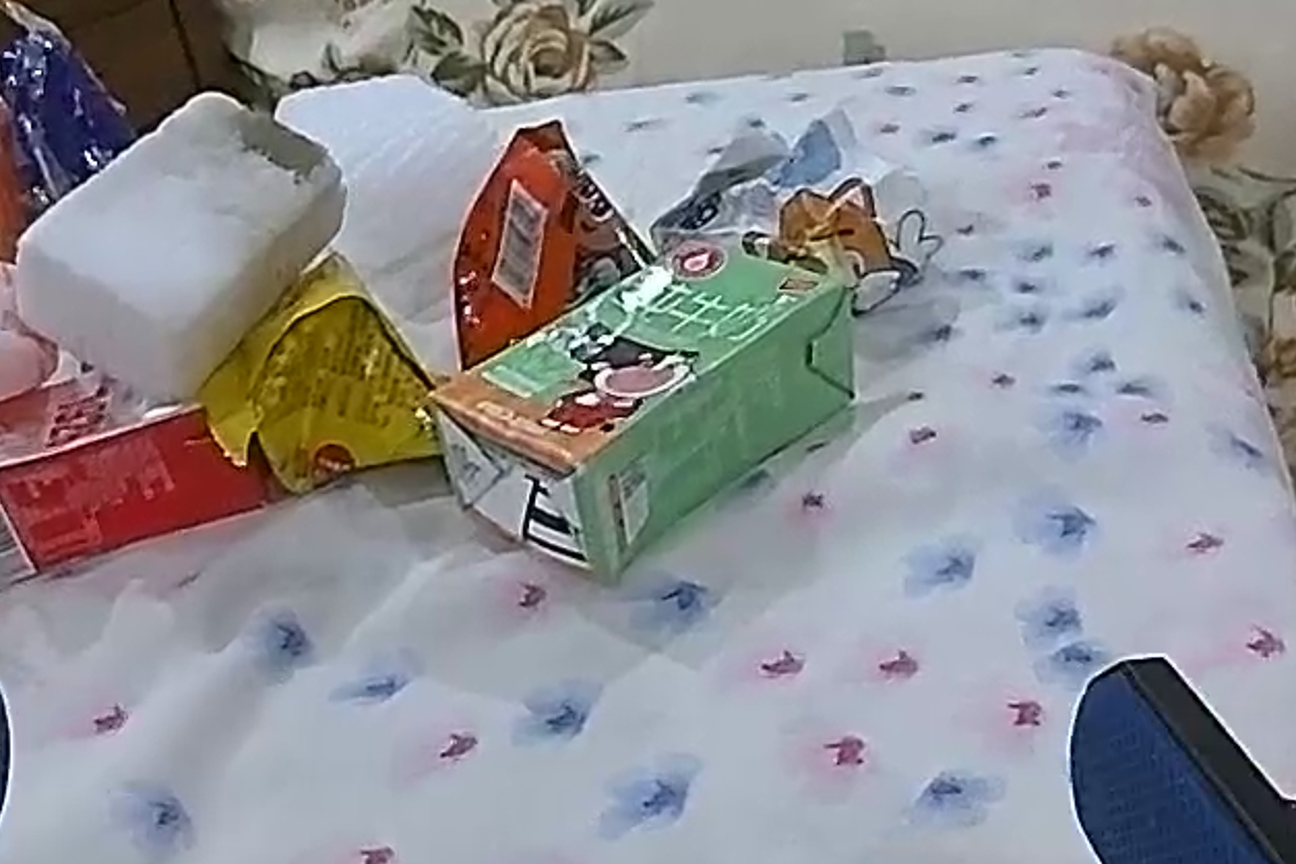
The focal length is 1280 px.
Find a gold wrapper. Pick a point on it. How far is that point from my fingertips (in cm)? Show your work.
Where the fingertips would meet: pixel (545, 647), depth ≈ 12.9 cm
Gold wrapper: pixel (323, 387), depth ≈ 28.8 cm
Forward = object depth − fingertip depth = 28.8 − 12.9 = 15.9 cm
Right of the fingertips ≈ -4.9 cm
Down from the fingertips ≈ -1.6 cm
Total distance = √(forward² + right² + down²) = √(15.9² + (-4.9)² + (-1.6)²) = 16.7 cm
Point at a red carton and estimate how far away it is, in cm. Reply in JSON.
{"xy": [96, 501], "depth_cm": 29.4}
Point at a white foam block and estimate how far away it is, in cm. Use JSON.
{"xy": [178, 253], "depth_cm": 28.0}
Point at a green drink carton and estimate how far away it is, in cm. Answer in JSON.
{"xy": [643, 397], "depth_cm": 24.8}
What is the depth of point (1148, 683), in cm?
9.6
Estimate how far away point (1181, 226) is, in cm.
33.1
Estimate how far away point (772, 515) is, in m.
0.26
